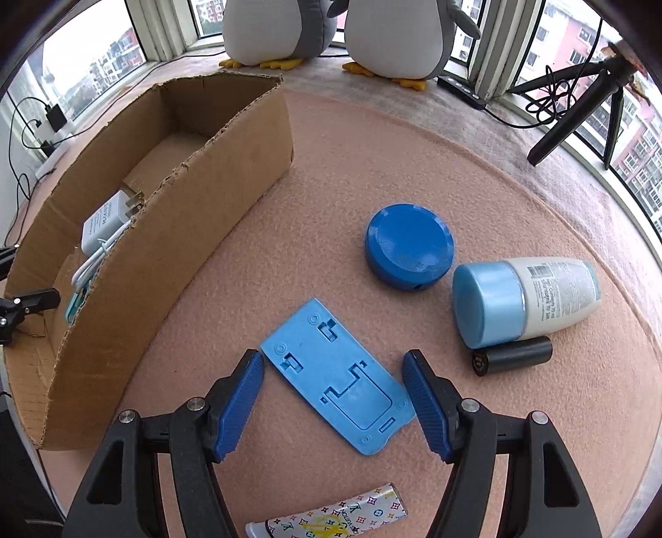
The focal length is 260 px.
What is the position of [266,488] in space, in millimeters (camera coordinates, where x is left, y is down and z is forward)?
(33, 101, 97)

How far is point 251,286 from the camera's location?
133 mm

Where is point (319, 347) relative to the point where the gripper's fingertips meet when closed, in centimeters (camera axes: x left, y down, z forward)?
(0.7, -0.9, -1.4)

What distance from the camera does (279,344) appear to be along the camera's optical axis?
11.6 cm

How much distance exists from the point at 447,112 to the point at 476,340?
22.8cm

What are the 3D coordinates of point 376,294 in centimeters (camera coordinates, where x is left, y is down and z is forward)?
(-2.3, 0.4, 13.1)

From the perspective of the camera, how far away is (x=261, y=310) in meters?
0.129

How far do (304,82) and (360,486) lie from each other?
1.149 feet

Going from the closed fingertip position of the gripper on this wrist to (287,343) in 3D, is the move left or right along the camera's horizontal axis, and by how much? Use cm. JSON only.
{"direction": "left", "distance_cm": 2.2}

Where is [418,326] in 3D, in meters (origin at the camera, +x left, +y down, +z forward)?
(-0.044, 0.020, 0.125)

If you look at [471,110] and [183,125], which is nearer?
[183,125]

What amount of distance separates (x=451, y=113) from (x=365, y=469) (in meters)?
0.302

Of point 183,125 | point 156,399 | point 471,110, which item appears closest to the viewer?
point 156,399

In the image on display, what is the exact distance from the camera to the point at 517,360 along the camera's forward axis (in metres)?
0.103

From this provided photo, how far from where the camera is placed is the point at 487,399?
0.109m

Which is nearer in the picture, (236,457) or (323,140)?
(236,457)

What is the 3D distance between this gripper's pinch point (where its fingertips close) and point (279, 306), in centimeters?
3.9

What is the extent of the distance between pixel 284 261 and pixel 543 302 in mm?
142

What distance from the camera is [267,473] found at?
100 millimetres

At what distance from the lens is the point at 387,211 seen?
0.439 feet

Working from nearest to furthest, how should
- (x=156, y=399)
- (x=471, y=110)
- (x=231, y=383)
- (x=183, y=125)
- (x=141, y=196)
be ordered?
1. (x=231, y=383)
2. (x=156, y=399)
3. (x=141, y=196)
4. (x=183, y=125)
5. (x=471, y=110)

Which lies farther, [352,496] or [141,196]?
[141,196]

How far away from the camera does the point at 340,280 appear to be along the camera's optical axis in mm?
134

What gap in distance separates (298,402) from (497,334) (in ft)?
0.326

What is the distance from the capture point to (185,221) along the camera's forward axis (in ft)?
0.328

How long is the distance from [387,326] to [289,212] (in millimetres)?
87

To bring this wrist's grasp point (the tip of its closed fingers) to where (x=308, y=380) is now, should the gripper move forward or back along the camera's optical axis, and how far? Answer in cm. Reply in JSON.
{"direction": "back", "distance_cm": 1.9}
